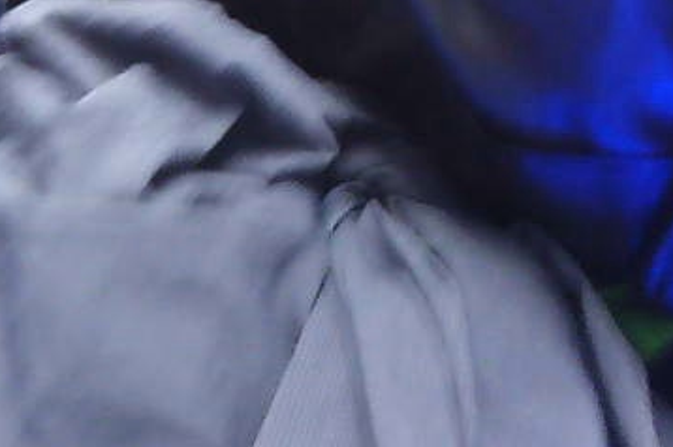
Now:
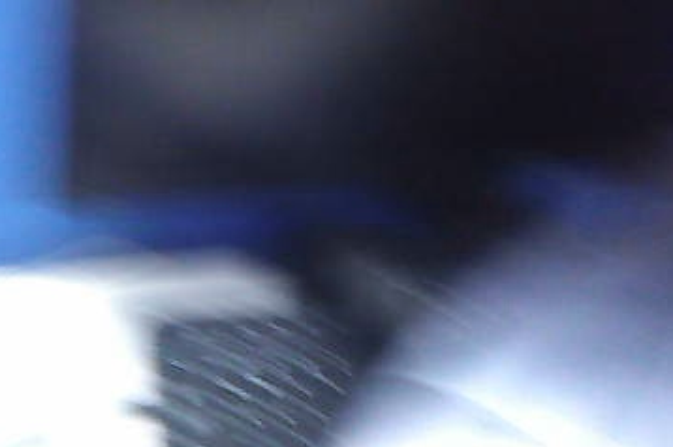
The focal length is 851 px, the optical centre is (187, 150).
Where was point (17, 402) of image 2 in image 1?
out of view
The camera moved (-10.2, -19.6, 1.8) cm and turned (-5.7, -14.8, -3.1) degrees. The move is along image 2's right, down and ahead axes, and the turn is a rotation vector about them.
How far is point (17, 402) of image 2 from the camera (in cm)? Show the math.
In image 1: out of view, so can't triangulate
Depth by eye ≈ 50.0 cm
